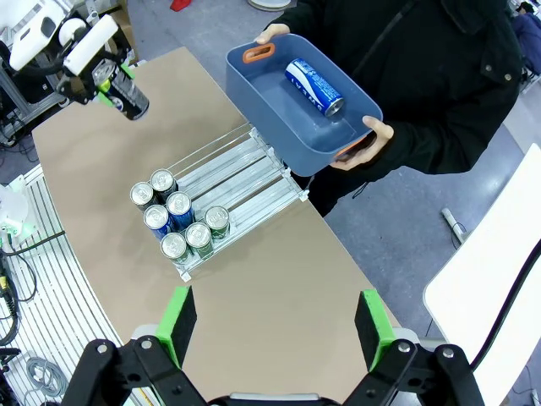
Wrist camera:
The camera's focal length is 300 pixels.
Prompt: Loading items starting from the right side of the image, is the green can at [216, 216] loaded before or after the blue-and-white can at [316, 89]? Answer in JSON.
Response: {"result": "after"}

Prompt: If the green can at [216, 216] slides left in the image, does the sideways gap between it and the blue-and-white can at [316, 89] get smaller? Answer in JSON.
Response: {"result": "no"}

